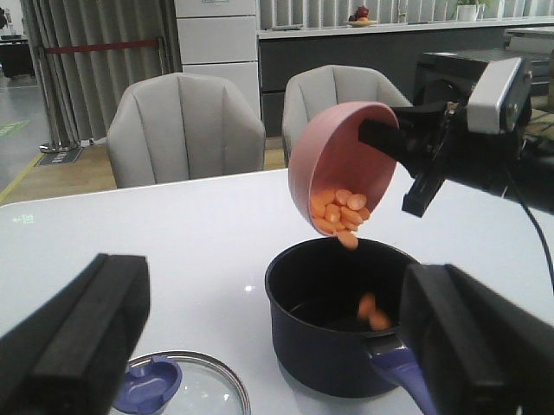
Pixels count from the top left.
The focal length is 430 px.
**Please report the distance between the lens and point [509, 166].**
13.7 inches

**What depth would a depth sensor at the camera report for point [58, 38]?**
113.3 inches

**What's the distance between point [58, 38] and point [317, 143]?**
121.6 inches

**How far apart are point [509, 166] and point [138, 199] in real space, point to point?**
26.7 inches

